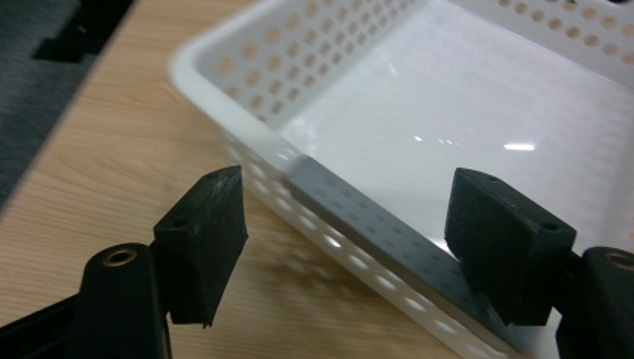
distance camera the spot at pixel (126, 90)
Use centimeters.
The camera is 22.0 centimeters from the spot at pixel (126, 90).
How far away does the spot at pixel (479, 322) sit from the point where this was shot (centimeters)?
It's roughly 7.7 centimeters from the lens.
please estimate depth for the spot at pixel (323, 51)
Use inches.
Approximately 8.2 inches.
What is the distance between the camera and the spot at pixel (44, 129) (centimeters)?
The spot at pixel (44, 129) sits about 89.1 centimeters away.
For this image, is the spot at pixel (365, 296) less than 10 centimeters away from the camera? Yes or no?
No.
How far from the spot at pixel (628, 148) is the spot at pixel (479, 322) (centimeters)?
Approximately 23.8 centimeters.
